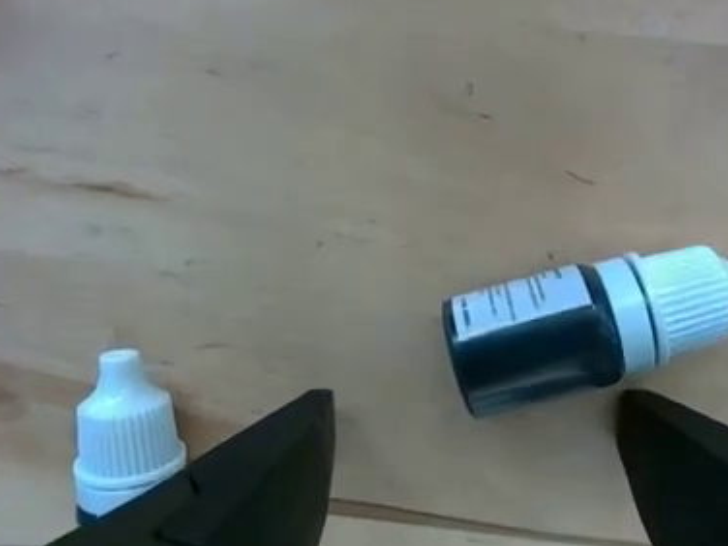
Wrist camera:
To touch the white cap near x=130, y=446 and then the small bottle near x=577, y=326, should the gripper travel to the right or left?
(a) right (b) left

a

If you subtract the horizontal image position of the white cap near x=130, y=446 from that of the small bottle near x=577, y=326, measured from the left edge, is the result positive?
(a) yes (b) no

a

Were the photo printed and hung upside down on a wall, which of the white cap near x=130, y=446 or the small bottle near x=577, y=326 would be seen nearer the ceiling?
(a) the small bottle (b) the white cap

b

